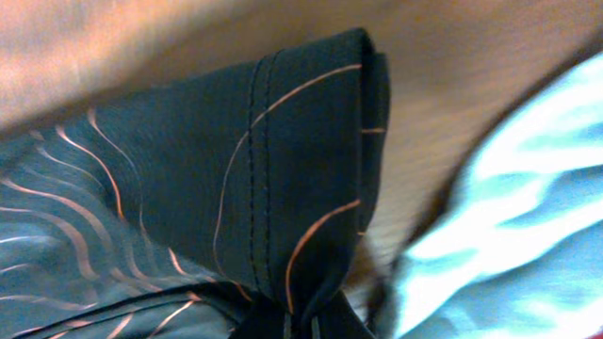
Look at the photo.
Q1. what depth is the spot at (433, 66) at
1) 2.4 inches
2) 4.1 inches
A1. 2

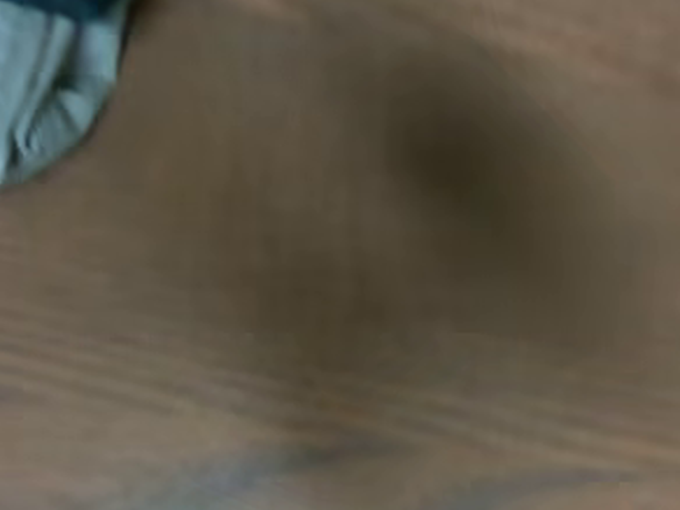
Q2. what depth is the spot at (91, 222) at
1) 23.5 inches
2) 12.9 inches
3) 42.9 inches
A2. 2

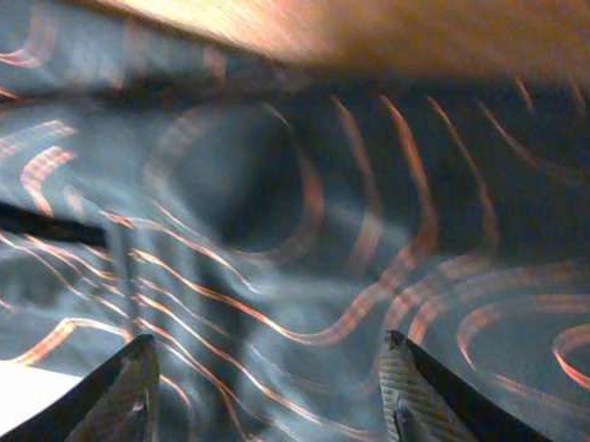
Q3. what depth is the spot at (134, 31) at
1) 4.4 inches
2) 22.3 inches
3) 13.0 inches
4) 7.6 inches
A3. 1

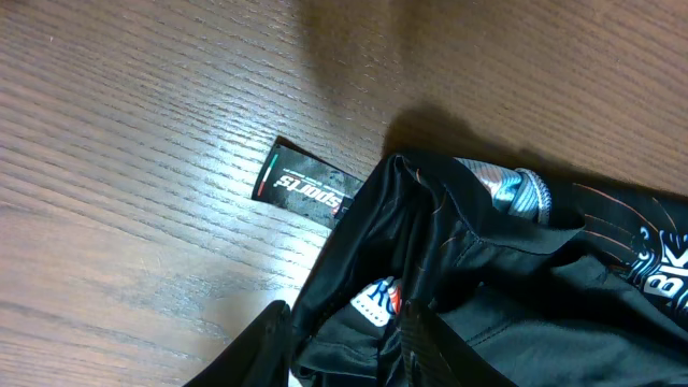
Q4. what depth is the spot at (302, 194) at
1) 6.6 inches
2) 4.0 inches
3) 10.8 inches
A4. 1

